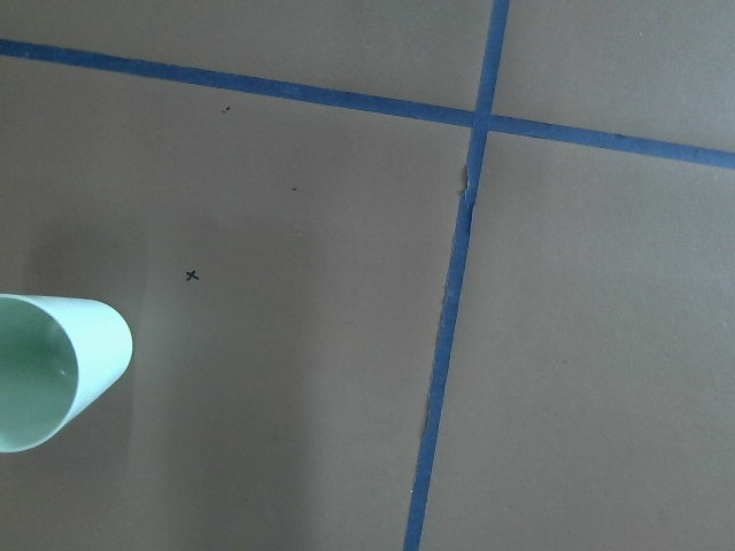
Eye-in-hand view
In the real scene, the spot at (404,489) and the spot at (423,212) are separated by 17.9 centimeters, point to point.
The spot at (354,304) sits 33.8 centimeters from the camera.
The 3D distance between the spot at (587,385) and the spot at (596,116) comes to 17.1 centimeters.
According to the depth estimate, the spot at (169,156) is 33.2 centimeters from the camera.
